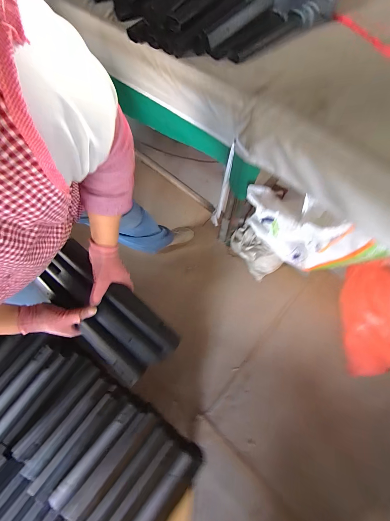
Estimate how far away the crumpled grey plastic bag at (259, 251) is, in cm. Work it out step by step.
Opposite edges: (234, 231), (272, 273)
Physical size ≈ 26.6 cm
Apparent size = √((272 − 234)² + (273 − 231)²) = 57 px
Focal length ≈ 230 px
Distance = focal length × physical size ÷ apparent size = 230 × 26.6 ÷ 57 = 107.3 cm
